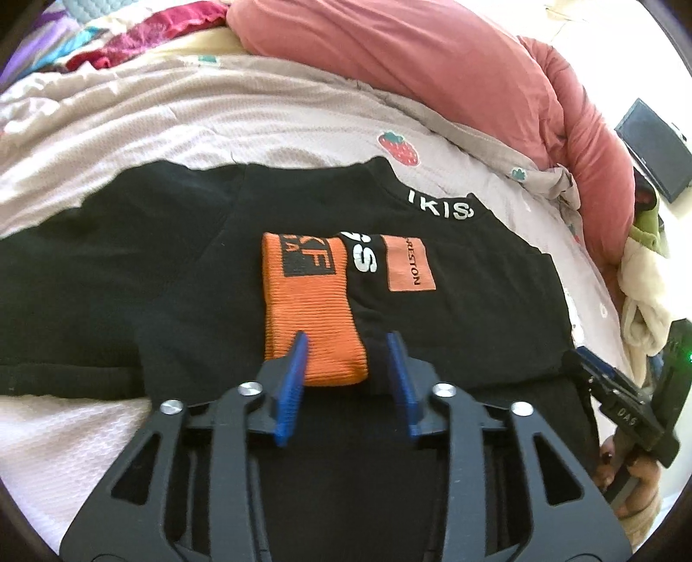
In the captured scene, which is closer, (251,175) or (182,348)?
(182,348)

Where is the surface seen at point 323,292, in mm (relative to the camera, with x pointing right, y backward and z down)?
(-12, -147, 9)

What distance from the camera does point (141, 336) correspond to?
8.9cm

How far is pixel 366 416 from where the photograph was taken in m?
0.12

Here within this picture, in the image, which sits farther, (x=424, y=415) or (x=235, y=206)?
(x=235, y=206)

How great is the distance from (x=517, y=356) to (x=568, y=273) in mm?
291

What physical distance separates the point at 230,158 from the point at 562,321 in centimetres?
39.2

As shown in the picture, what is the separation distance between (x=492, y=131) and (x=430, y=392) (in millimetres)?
483

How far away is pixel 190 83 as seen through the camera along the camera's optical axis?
0.20 m

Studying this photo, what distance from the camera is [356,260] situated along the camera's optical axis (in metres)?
0.17

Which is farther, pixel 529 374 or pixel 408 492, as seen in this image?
pixel 529 374

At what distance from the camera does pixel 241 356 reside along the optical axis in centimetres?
11.4

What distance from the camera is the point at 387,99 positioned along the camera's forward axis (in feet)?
1.21

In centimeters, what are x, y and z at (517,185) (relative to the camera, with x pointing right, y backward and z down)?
(33.8, -42.2, -17.7)

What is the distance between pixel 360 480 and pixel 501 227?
30.3cm

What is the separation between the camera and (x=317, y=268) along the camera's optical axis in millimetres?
153

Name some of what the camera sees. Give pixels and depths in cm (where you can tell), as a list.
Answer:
- dark screen [653, 151]
- orange cuff [312, 311]: 13.7 cm
- small black shirt [454, 329]: 17.6 cm

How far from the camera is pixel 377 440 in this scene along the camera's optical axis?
0.12 m
